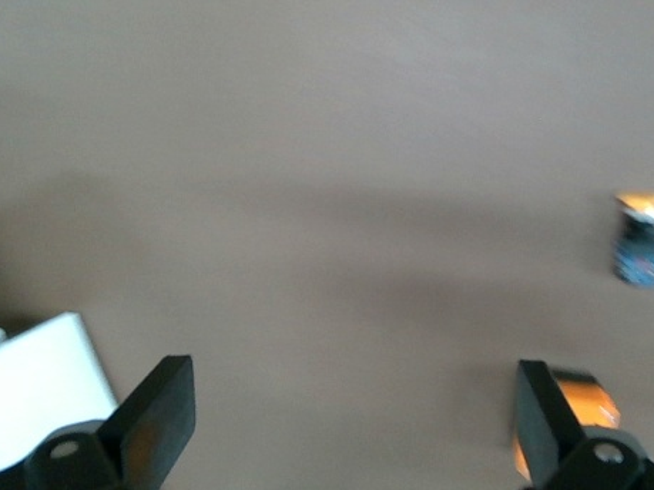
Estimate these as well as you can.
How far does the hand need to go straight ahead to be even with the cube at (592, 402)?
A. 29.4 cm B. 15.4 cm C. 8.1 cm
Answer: A
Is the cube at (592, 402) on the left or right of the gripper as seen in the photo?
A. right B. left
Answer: A
